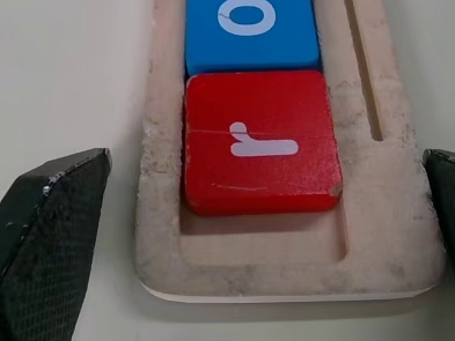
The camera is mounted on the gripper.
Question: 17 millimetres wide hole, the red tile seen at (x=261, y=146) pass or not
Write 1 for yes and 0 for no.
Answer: 0

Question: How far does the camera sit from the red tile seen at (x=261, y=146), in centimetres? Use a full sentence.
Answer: Along the camera's viewing axis, the red tile seen at (x=261, y=146) is 9.0 centimetres out.

